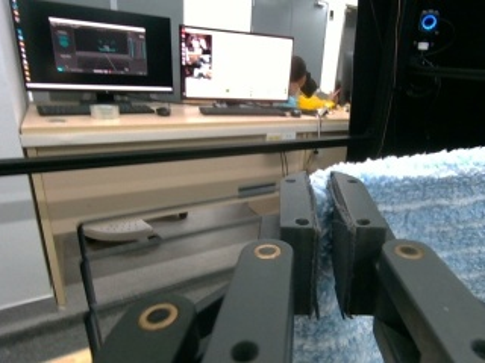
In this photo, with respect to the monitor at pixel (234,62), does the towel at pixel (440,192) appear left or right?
right

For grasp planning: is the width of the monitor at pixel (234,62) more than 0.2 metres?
yes

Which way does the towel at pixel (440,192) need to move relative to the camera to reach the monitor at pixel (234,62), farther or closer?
farther

